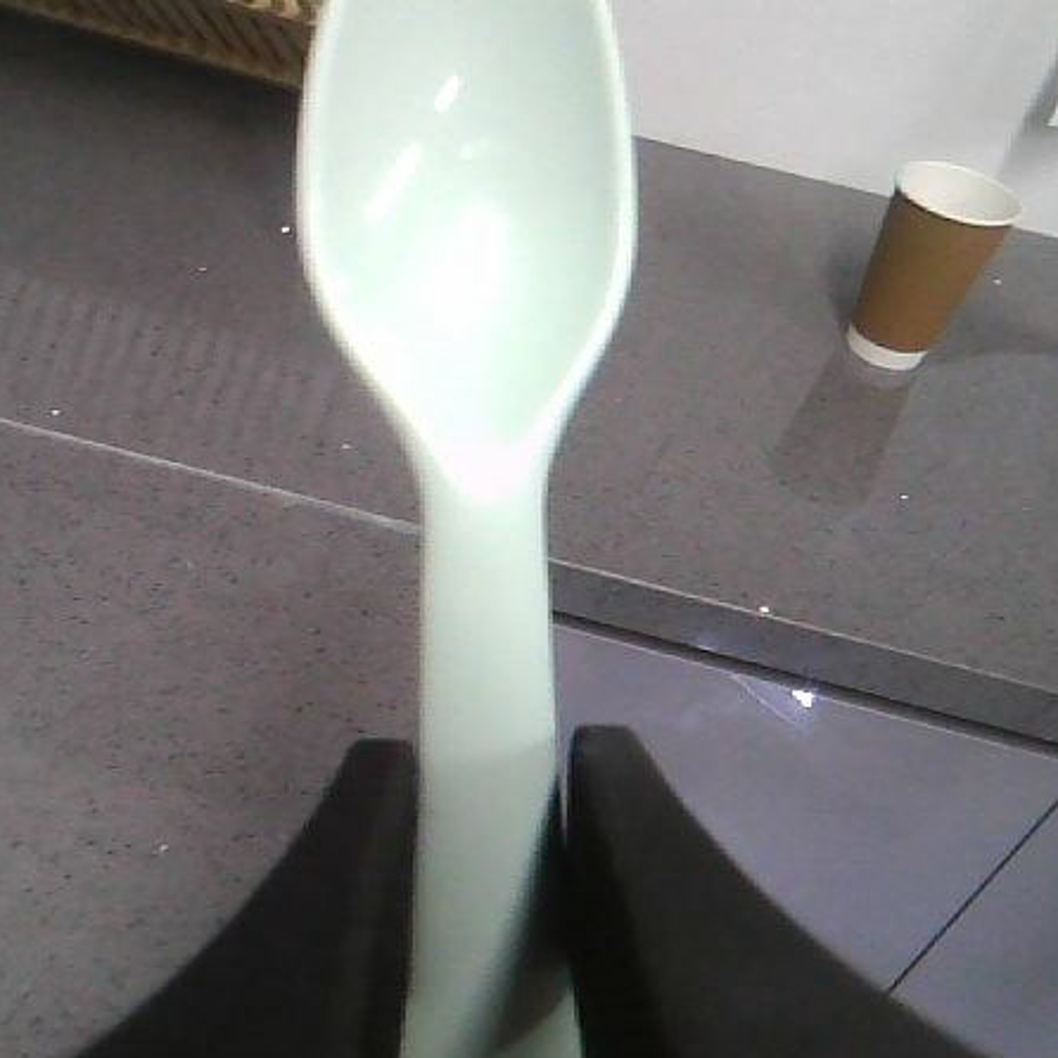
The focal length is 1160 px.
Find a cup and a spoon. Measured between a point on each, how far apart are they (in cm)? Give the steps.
Cup: pixel (950, 214), depth ≈ 84.8 cm
Spoon: pixel (466, 136), depth ≈ 14.4 cm
Offset in the image plane ≈ 38.0 cm
Depth offset = 84.8 - 14.4 = 70.4 cm
Total distance = √(offset in the image plane² + depth offset²) = √(38.0² + 70.4²) = 80.0 cm
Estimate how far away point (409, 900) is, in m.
0.09
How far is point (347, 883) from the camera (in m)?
0.09
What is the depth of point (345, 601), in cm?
62.9
